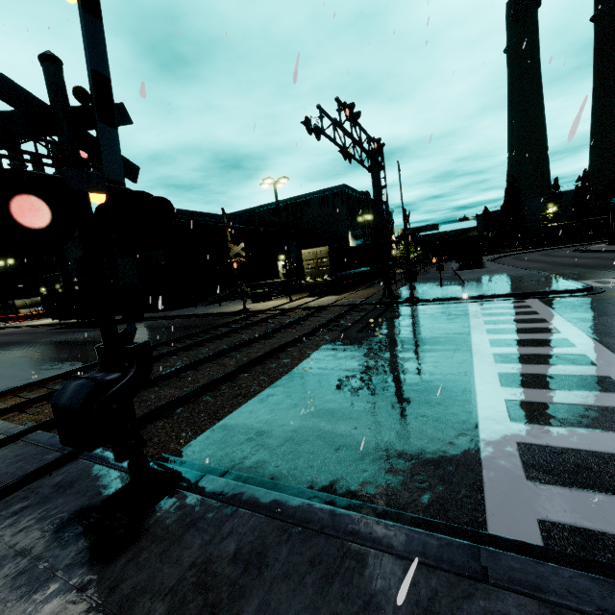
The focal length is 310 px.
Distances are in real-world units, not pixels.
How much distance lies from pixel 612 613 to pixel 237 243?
43601mm

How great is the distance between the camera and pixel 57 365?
13.7 meters

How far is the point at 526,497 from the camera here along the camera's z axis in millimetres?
3445

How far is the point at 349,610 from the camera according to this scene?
2.32m

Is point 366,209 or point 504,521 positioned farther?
point 366,209

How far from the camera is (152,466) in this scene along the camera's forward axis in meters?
4.48

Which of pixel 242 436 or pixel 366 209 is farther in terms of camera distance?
pixel 366 209

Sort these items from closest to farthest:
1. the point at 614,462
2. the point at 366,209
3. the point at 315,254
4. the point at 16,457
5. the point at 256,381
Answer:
the point at 614,462, the point at 16,457, the point at 256,381, the point at 315,254, the point at 366,209

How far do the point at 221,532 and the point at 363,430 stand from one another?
9.04 ft

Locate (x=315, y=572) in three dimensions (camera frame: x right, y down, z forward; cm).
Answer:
(7, 227, 264)

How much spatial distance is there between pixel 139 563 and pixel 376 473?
2813 millimetres

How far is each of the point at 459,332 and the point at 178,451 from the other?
9.13 m

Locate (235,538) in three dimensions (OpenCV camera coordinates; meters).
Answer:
(-0.72, 2.32, 3.09)

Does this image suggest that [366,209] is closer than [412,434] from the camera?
No

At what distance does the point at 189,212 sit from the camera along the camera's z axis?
34531 millimetres

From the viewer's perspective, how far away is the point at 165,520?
345 cm

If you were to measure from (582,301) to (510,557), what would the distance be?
14.3 m

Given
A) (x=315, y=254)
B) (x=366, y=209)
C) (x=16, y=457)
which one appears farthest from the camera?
(x=366, y=209)

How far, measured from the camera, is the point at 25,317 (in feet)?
164

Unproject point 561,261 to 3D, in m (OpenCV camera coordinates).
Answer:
(26.44, -4.75, 31.98)

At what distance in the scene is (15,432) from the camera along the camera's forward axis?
6.30m

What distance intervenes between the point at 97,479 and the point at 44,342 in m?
23.7

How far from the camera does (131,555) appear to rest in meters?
3.04
